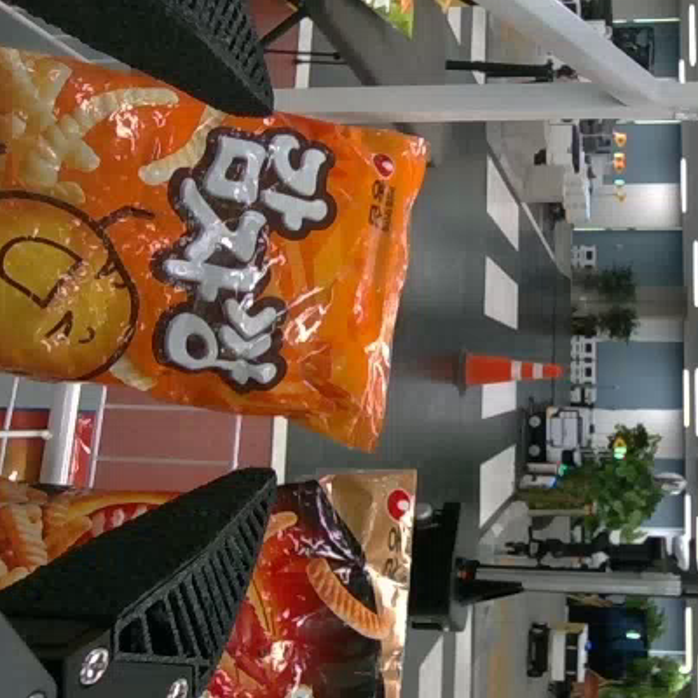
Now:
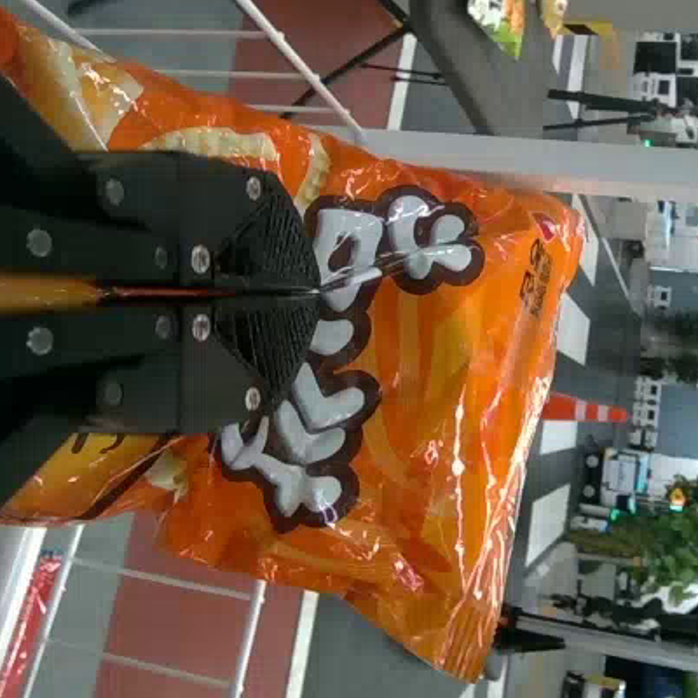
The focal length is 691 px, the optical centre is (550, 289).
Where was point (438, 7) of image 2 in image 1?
out of view
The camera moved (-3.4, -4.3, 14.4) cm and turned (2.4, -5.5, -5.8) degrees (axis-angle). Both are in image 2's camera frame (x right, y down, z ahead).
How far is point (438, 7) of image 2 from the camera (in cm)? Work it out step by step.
Match in image 1: out of view, so can't triangulate
Estimated depth ≈ 102.1 cm
